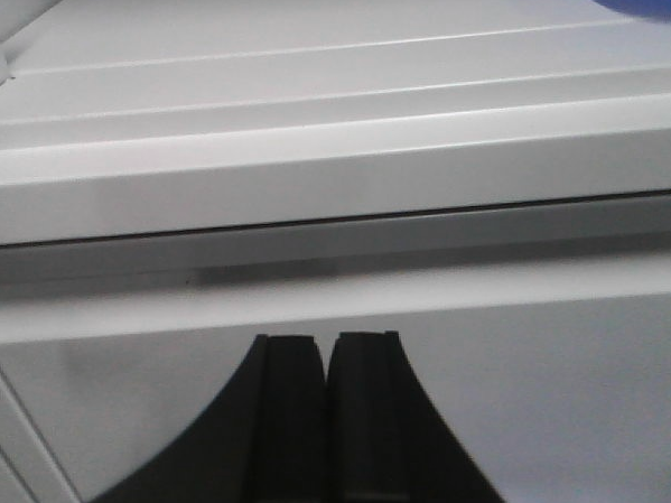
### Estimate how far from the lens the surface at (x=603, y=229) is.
It's roughly 19.5 centimetres from the lens.

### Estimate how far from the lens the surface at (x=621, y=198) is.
It's roughly 19.0 centimetres from the lens.

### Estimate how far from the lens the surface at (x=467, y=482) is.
It's roughly 7.3 centimetres from the lens.

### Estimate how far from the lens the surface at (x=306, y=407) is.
It's roughly 9.0 centimetres from the lens.

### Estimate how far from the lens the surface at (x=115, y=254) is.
It's roughly 19.5 centimetres from the lens.

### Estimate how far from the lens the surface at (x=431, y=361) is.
It's roughly 22.9 centimetres from the lens.

